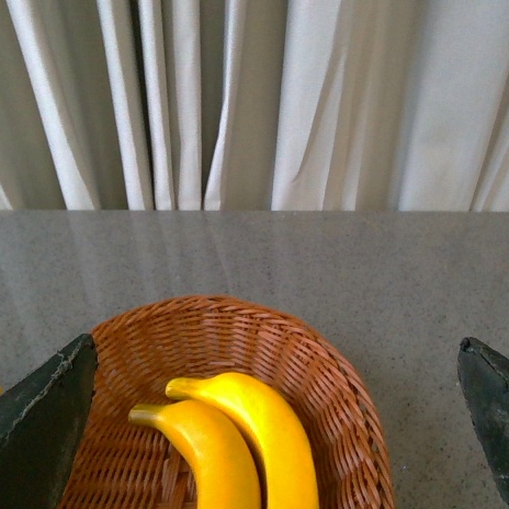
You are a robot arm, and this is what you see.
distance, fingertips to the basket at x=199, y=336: 11.2 inches.
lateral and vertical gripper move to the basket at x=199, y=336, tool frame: Left: 1.8 inches; down: 7.2 inches.
